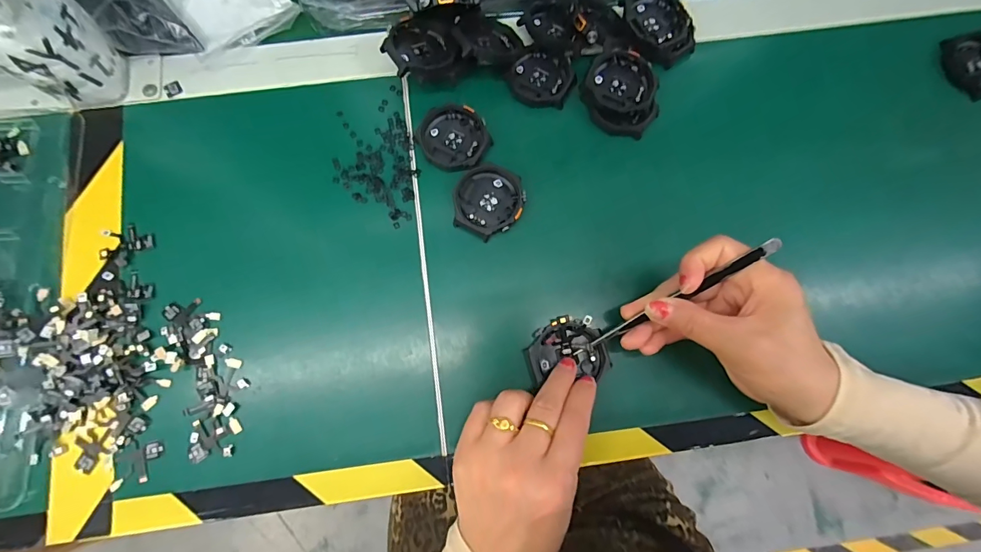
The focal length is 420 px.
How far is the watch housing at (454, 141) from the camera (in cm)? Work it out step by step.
Opposite edges: (417, 138), (492, 138)
Physical size parallel to the image plane ≈ 5.6 cm
Size in the image = 492 − 417 = 75 px
Depth = focal length × physical size / size in the image = 420 × 5.6 / 75 = 31.4 cm
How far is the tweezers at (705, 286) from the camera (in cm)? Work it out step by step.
Opposite edges: (594, 346), (781, 241)
Physical size parallel to the image plane ≈ 12.9 cm
Size in the image = √((781 − 594)² + (346 − 241)²) = 214 px
Depth = focal length × physical size / size in the image = 420 × 12.9 / 214 = 25.3 cm
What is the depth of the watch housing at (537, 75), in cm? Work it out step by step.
Opposite edges: (506, 79), (576, 79)
Physical size parallel to the image plane ≈ 5.4 cm
Size in the image = 576 − 506 = 70 px
Depth = focal length × physical size / size in the image = 420 × 5.4 / 70 = 32.4 cm
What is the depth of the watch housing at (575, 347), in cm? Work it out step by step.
Opposite edges: (524, 352), (607, 352)
Physical size parallel to the image plane ≈ 5.5 cm
Size in the image = 607 − 524 = 83 px
Depth = focal length × physical size / size in the image = 420 × 5.5 / 83 = 27.8 cm
